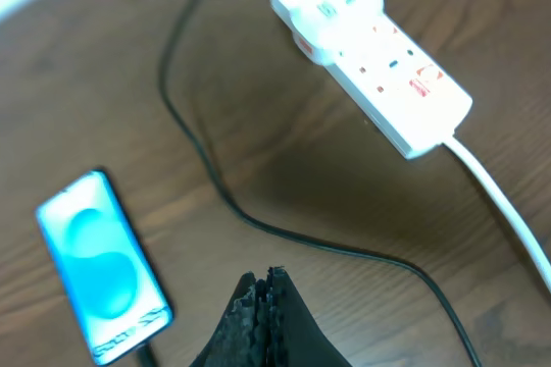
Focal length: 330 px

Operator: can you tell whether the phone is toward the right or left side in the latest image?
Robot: left
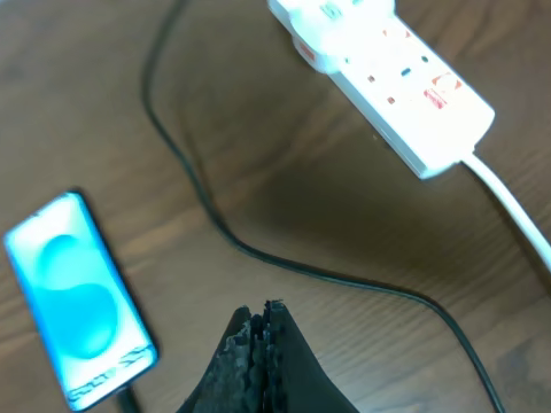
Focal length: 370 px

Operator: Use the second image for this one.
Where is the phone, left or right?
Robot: left
